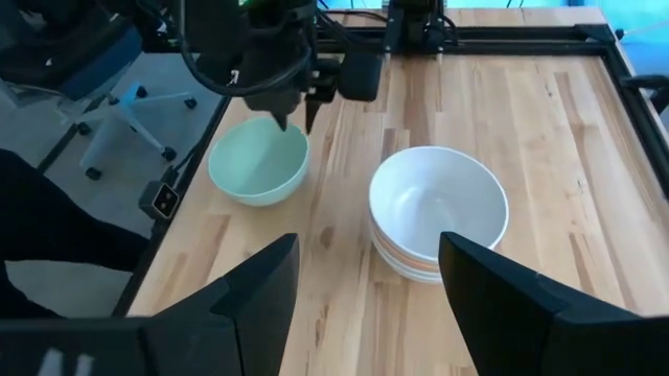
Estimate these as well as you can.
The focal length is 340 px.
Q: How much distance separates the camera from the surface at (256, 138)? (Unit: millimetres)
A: ~556 millimetres
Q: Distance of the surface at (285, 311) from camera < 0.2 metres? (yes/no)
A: Yes
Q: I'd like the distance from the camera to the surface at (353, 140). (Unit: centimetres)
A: ~60.4 centimetres
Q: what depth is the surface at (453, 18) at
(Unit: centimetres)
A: ~78.4 centimetres
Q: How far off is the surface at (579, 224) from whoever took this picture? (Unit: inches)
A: ~18.6 inches
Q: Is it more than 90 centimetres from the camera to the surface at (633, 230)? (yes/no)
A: No
